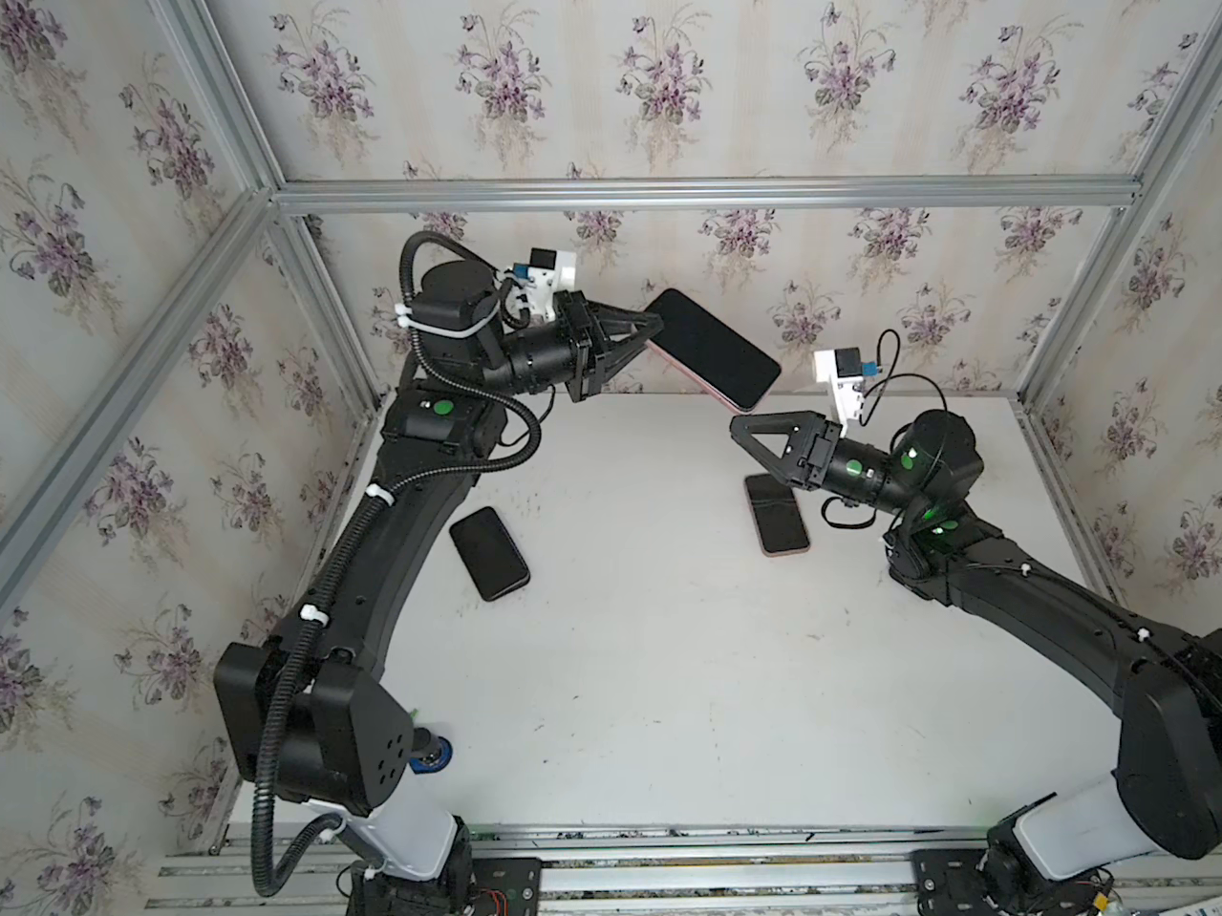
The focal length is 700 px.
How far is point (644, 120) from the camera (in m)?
0.961
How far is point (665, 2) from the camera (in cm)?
85.9
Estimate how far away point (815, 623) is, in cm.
96.0
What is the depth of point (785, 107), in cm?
94.7
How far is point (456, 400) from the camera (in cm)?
56.8
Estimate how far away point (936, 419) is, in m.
0.619
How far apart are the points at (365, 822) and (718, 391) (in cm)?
45.2
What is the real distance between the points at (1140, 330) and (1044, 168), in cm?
27.7
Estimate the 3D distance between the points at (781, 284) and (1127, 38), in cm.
53.5
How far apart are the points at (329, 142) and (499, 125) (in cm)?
24.2
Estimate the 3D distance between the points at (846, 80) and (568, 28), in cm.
36.4
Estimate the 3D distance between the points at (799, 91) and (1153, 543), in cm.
80.5
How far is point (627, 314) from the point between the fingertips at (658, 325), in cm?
3.5
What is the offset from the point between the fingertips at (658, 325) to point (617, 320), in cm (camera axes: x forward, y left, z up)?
-1.6, 3.9, 0.1
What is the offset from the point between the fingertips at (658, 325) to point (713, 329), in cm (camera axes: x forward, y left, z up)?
1.5, -5.5, -0.1
